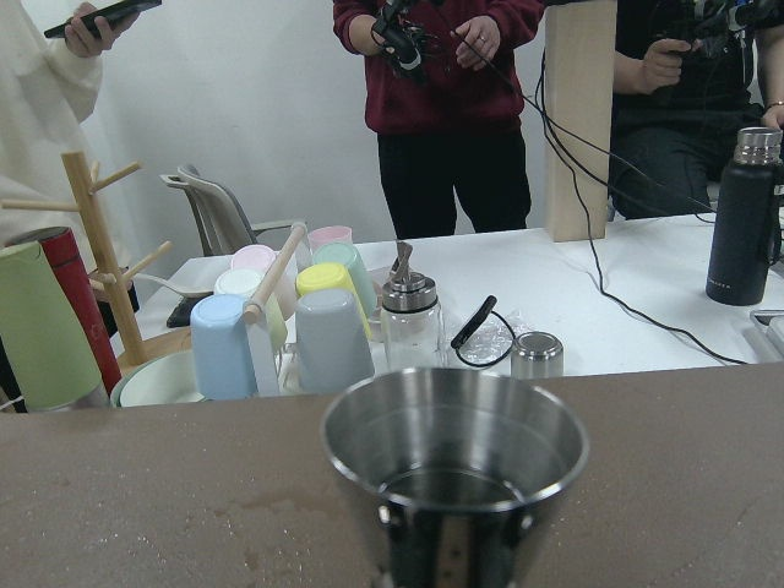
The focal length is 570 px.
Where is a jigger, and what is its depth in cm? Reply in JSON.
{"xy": [456, 462], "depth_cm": 23.8}
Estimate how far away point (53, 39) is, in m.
0.914
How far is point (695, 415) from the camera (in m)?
0.412
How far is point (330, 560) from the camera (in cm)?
32.9
